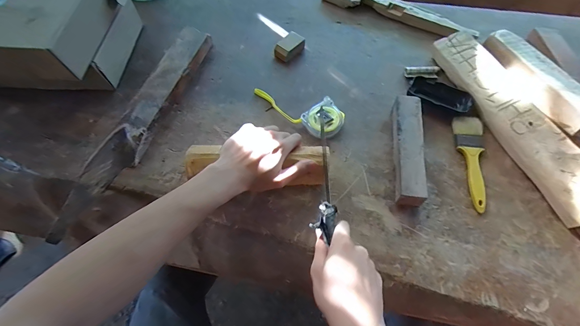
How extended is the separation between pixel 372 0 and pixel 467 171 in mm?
440

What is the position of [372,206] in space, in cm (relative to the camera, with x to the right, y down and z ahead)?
(13.6, 7.2, 45.5)

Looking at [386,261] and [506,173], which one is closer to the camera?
[386,261]

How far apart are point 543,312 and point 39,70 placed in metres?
0.844

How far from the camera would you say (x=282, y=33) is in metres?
0.613

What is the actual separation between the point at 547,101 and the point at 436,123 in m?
0.179

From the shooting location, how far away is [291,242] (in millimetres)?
433

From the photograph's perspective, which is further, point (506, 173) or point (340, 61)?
point (340, 61)

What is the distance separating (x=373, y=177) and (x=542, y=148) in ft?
0.886

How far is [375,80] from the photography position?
1.865ft

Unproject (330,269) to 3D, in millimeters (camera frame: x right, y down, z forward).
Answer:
(46, 122, 318)

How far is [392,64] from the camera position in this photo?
58.4 cm

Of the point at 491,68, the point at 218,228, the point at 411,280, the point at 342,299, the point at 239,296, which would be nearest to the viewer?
the point at 342,299

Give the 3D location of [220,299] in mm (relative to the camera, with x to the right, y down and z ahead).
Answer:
(-258, 508, 1027)

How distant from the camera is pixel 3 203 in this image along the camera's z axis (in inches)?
20.43

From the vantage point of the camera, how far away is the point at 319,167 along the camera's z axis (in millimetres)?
431

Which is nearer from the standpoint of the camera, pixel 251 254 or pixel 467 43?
pixel 251 254

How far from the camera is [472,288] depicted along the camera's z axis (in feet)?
1.305

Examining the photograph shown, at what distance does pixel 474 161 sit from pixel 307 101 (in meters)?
0.316

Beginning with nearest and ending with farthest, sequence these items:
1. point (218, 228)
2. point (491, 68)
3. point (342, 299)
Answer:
point (342, 299), point (218, 228), point (491, 68)

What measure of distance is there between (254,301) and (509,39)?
3.431 feet

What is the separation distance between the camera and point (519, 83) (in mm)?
491

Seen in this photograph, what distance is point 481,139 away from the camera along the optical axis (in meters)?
0.497
